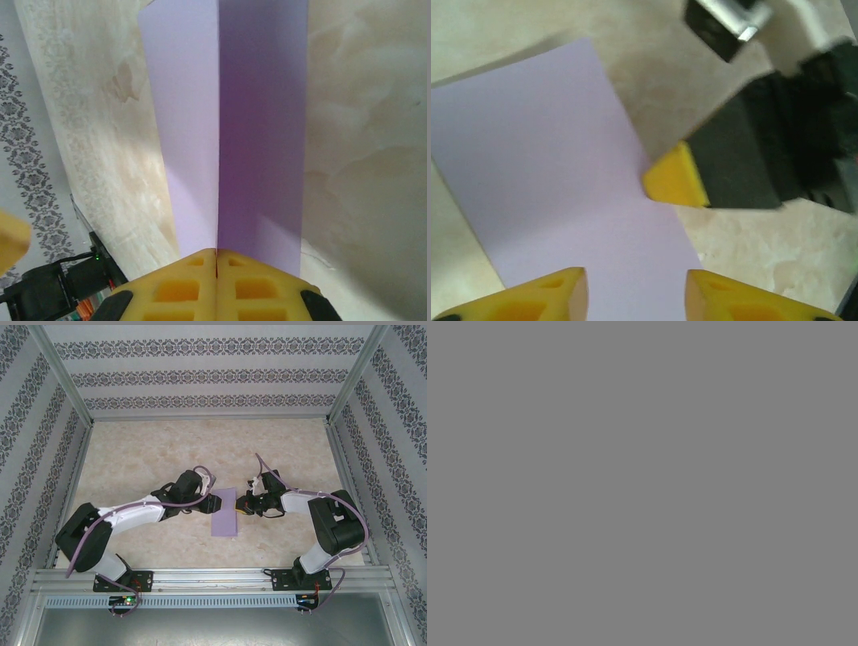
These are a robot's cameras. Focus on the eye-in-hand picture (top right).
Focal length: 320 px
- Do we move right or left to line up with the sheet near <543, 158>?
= left
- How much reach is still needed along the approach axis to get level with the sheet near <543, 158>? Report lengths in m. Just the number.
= 0.095
